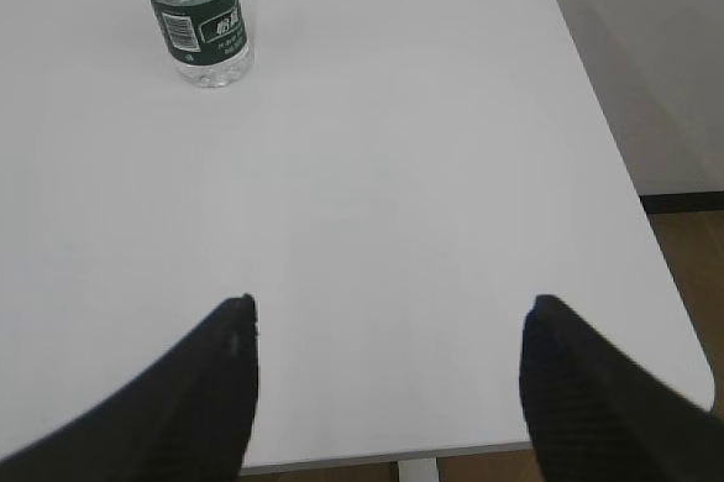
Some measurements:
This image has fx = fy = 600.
(1) To get the tool pointing straight at the bottle, which way do I go and by how much (centimeters)?
Solution: left: 12.2 cm, up: 1.6 cm
(2) What is the remaining forward travel for the fingers to reach the bottle (centimeters)?
Solution: 32.5 cm
